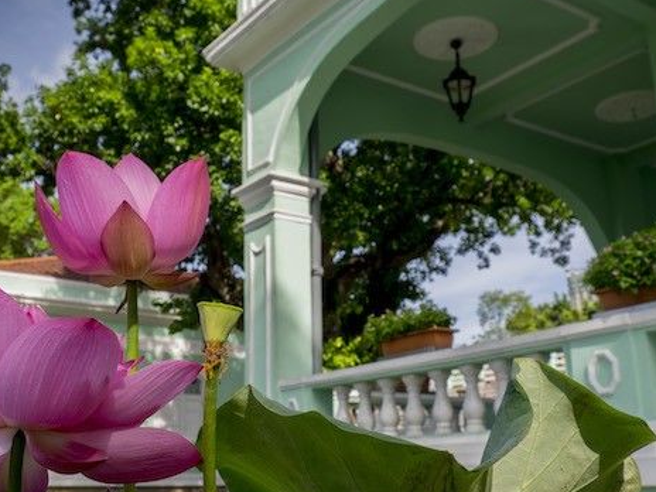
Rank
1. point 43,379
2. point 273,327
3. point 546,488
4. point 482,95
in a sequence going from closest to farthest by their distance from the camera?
point 43,379
point 546,488
point 273,327
point 482,95

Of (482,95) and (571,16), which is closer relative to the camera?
(571,16)

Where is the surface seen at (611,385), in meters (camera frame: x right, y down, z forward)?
(1.42, 0.70, 4.07)

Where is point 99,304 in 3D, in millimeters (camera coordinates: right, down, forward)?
(-4581, 1177, 15691)

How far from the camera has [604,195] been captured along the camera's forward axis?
962 cm

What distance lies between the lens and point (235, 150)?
9.97m

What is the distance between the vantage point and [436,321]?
625 cm

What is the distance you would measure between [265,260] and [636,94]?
14.4 feet

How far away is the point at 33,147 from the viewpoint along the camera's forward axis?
14.0 m

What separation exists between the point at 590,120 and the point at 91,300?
11.1 metres

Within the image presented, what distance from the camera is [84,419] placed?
0.54 metres

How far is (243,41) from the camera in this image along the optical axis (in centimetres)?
712

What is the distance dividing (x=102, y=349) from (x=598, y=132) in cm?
943

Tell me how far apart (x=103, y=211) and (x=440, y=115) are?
800 centimetres

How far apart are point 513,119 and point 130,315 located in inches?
338

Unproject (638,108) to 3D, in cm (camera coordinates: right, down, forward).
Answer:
(326, -145, 856)

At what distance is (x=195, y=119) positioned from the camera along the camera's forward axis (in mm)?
10424

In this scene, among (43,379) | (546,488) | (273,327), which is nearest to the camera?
(43,379)

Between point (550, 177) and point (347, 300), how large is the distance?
170 inches

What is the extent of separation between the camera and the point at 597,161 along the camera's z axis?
385 inches

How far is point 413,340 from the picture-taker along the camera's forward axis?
631 centimetres

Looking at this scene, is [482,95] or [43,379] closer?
[43,379]
